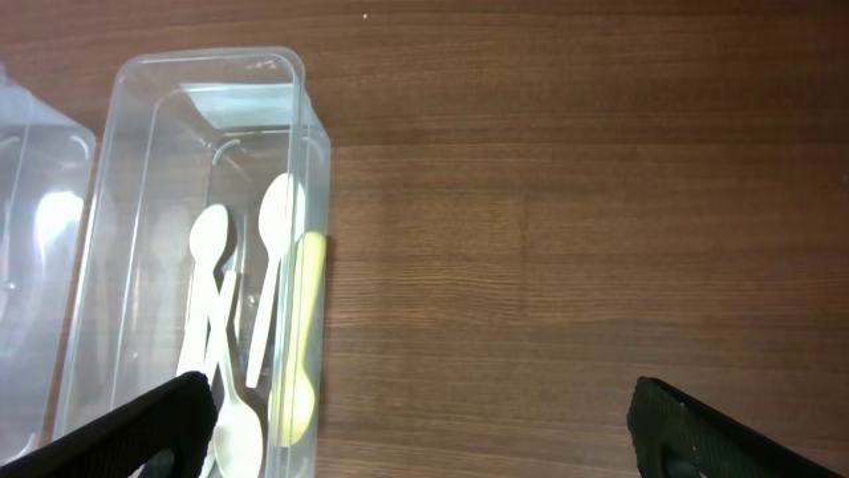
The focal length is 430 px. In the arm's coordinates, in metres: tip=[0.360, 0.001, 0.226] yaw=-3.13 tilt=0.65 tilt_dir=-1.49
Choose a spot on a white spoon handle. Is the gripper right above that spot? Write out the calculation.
White spoon handle: at (258, 325)
Spot straight below the gripper: (439, 353)
Gap right in the image ≈ -0.144 m
Gap up in the image ≈ 0.020 m
Image right, in the arm's axes = (cos(yaw), sin(yaw)) = (cos(-3.13), sin(-3.13)) = (-1.000, -0.012)
Image up, in the arm's axes = (-sin(yaw), cos(yaw)) = (0.012, -1.000)
Move = gap right × image right + gap up × image up = -0.144 × (-1.000, -0.012) + 0.020 × (0.012, -1.000) = (0.144, -0.018) m
New position = tip + move = (0.360, 0.001) + (0.144, -0.018) = (0.504, -0.017) m
Length of the move = √(0.144² + (-0.018)²) = 0.145 m
Lined up (within 0.02 m)? 0.145 ≥ 0.02, so no
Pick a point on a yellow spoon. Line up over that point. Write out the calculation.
Yellow spoon: at (299, 392)
Spot straight below the gripper: (439, 353)
Gap right in the image ≈ -0.103 m
Gap up in the image ≈ -0.028 m
Image right, in the arm's axes = (cos(yaw), sin(yaw)) = (cos(-3.13), sin(-3.13)) = (-1.000, -0.012)
Image up, in the arm's axes = (-sin(yaw), cos(yaw)) = (0.012, -1.000)
Move = gap right × image right + gap up × image up = -0.103 × (-1.000, -0.012) + (-0.028) × (0.012, -1.000) = (0.103, 0.029) m
New position = tip + move = (0.360, 0.001) + (0.103, 0.029) = (0.463, 0.030) m
Length of the move = √(0.103² + 0.029²) = 0.107 m
Already lined up (within 0.02 m)? 0.107 ≥ 0.02, so no
